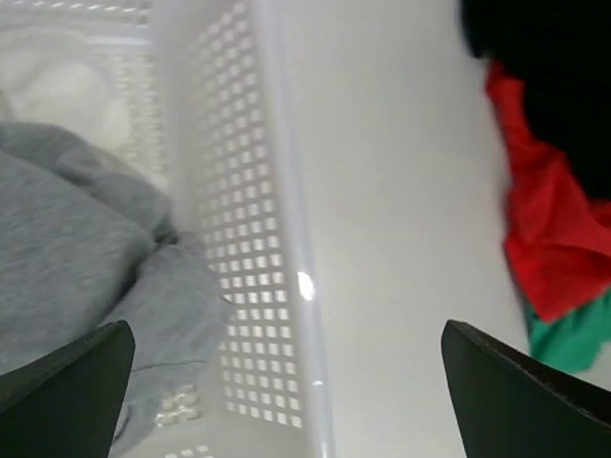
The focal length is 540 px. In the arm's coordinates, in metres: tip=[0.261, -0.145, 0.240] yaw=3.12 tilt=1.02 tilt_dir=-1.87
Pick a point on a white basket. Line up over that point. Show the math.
White basket: at (174, 10)
Spot straight below the gripper: (184, 322)
Offset right in the picture ≈ 0.005 m
Offset up in the picture ≈ 0.196 m
Picture right, in the arm's axes = (cos(yaw), sin(yaw)) = (cos(3.12), sin(3.12)) = (-1.000, 0.022)
Picture up, in the arm's axes = (-sin(yaw), cos(yaw)) = (-0.022, -1.000)
Move = offset right × picture right + offset up × picture up = 0.005 × (-1.000, 0.022) + 0.196 × (-0.022, -1.000) = (-0.009, -0.196) m
Goal = tip + move = (0.261, -0.145) + (-0.009, -0.196) = (0.252, -0.341) m
Distance to move = √((-0.009)² + (-0.196)²) = 0.196 m
Lined up before moving (within 0.02 m)? 0.196 ≥ 0.02, so no
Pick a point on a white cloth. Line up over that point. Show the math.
White cloth: at (33, 74)
Spot straight below the gripper: (184, 322)
Offset right in the picture ≈ -0.074 m
Offset up in the picture ≈ 0.134 m
Picture right, in the arm's axes = (cos(yaw), sin(yaw)) = (cos(3.12), sin(3.12)) = (-1.000, 0.022)
Picture up, in the arm's axes = (-sin(yaw), cos(yaw)) = (-0.022, -1.000)
Move = offset right × picture right + offset up × picture up = -0.074 × (-1.000, 0.022) + 0.134 × (-0.022, -1.000) = (0.071, -0.136) m
Goal = tip + move = (0.261, -0.145) + (0.071, -0.136) = (0.332, -0.281) m
Distance to move = √(0.071² + (-0.136)²) = 0.153 m
Lined up before moving (within 0.02 m)? 0.153 ≥ 0.02, so no
